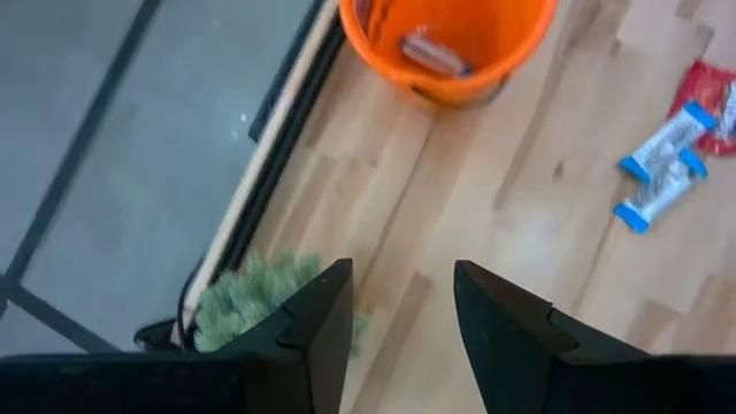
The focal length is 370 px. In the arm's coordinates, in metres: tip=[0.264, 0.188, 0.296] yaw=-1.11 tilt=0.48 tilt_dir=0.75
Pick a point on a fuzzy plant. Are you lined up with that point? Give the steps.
Fuzzy plant: pixel (248, 292)
Going straight down, the gripper lands at: (423, 258)
Error right in the image: about -0.140 m
Error up in the image: about -0.025 m
Image right, in the arm's axes = (cos(yaw), sin(yaw)) = (cos(-1.11), sin(-1.11)) = (0.445, -0.896)
Image up, in the arm's axes = (-sin(yaw), cos(yaw)) = (0.896, 0.445)
Move = error right * image right + error up * image up = -0.140 * (0.445, -0.896) + (-0.025) * (0.896, 0.445) = (-0.085, 0.114) m
Target = tip + move = (0.264, 0.188) + (-0.085, 0.114) = (0.179, 0.302) m
Length of the move = sqrt((-0.085)^2 + 0.114^2) = 0.142 m
Lined up (within 0.02 m)? 0.142 >= 0.02, so no
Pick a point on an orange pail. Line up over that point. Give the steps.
Orange pail: pixel (491, 30)
Going straight down, the gripper lands at: (423, 258)
Error right in the image: about 0.074 m
Error up in the image: about 0.231 m
Image right, in the arm's axes = (cos(yaw), sin(yaw)) = (cos(-1.11), sin(-1.11)) = (0.445, -0.896)
Image up, in the arm's axes = (-sin(yaw), cos(yaw)) = (0.896, 0.445)
Move = error right * image right + error up * image up = 0.074 * (0.445, -0.896) + 0.231 * (0.896, 0.445) = (0.240, 0.036) m
Target = tip + move = (0.264, 0.188) + (0.240, 0.036) = (0.504, 0.224) m
Length of the move = sqrt(0.240^2 + 0.036^2) = 0.243 m
Lined up already (within 0.02 m)? 0.243 >= 0.02, so no
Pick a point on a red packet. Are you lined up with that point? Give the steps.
Red packet: pixel (704, 86)
Going straight down, the gripper lands at: (423, 258)
Error right in the image: about 0.287 m
Error up in the image: about 0.173 m
Image right, in the arm's axes = (cos(yaw), sin(yaw)) = (cos(-1.11), sin(-1.11)) = (0.445, -0.896)
Image up, in the arm's axes = (-sin(yaw), cos(yaw)) = (0.896, 0.445)
Move = error right * image right + error up * image up = 0.287 * (0.445, -0.896) + 0.173 * (0.896, 0.445) = (0.283, -0.180) m
Target = tip + move = (0.264, 0.188) + (0.283, -0.180) = (0.547, 0.008) m
Length of the move = sqrt(0.283^2 + (-0.180)^2) = 0.335 m
Lined up (within 0.02 m)? 0.335 >= 0.02, so no
